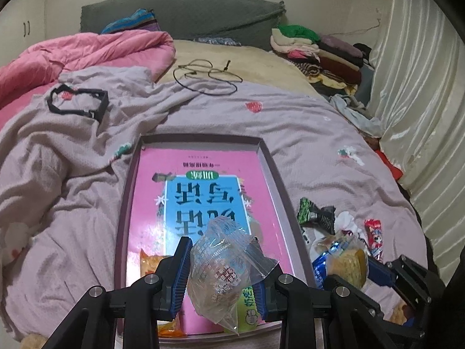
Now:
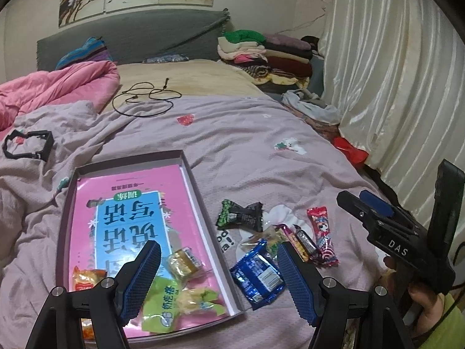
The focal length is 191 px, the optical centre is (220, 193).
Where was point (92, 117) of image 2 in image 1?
[150, 85]
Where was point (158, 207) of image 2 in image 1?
[238, 194]
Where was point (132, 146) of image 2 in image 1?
[203, 122]
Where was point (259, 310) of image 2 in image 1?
hidden
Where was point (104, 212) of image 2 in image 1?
[175, 190]
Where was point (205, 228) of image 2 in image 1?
[287, 223]
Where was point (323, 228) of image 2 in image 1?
[378, 240]
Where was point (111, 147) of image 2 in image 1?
[177, 119]
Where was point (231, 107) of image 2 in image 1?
[295, 103]
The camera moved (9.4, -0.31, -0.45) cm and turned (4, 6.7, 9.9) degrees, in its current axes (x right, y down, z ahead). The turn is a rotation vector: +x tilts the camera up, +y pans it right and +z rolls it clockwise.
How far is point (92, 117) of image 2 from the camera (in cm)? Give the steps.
In image 1: (150, 85)
Lens distortion: too large to triangulate
Depth ≈ 47.3 cm
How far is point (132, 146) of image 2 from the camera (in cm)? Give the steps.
In image 1: (203, 122)
Lens distortion: too large to triangulate
Depth ≈ 39.3 cm
